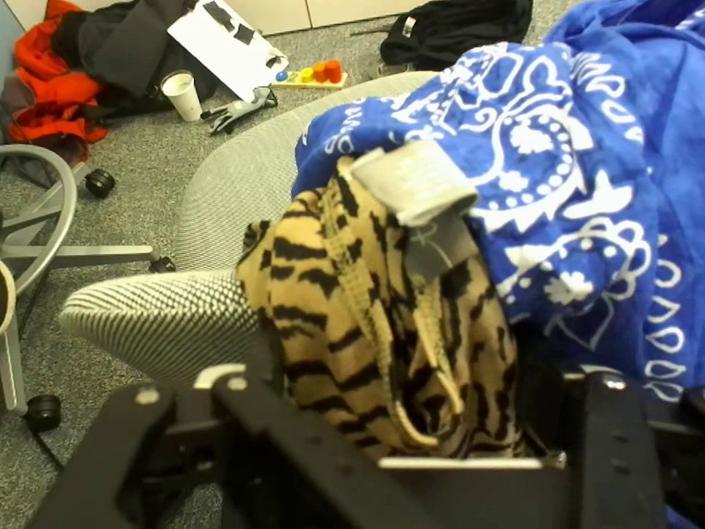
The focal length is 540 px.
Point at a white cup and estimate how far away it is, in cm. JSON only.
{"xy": [179, 90], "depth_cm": 150.4}
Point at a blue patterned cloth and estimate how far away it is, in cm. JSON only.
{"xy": [597, 126], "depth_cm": 14.2}
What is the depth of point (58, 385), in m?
1.150
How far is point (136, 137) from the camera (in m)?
1.575
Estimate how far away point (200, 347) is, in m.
0.189
